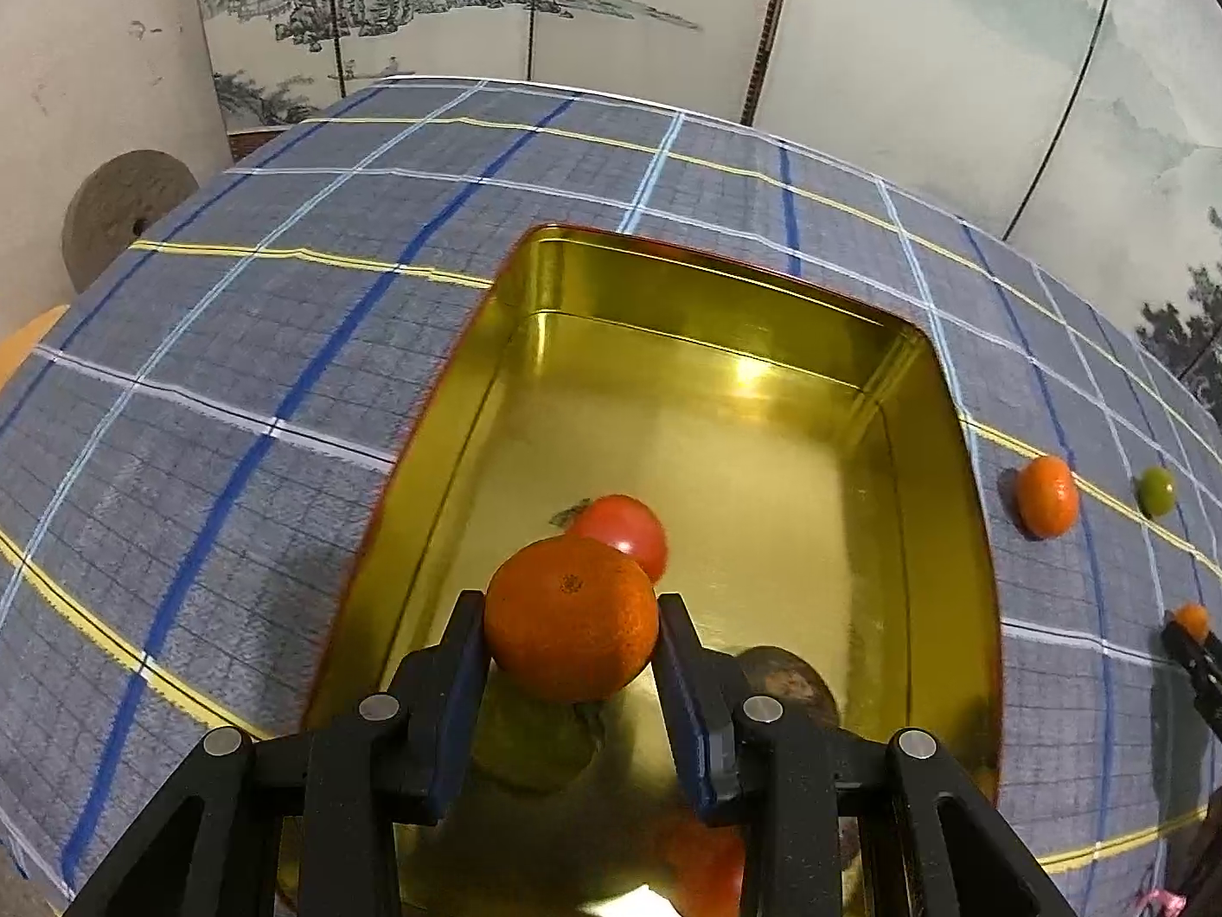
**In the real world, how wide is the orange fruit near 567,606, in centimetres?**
3.6

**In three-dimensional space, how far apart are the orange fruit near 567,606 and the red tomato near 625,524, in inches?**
2.0

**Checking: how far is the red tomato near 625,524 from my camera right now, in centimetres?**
15.0

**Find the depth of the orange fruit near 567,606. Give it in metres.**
0.104

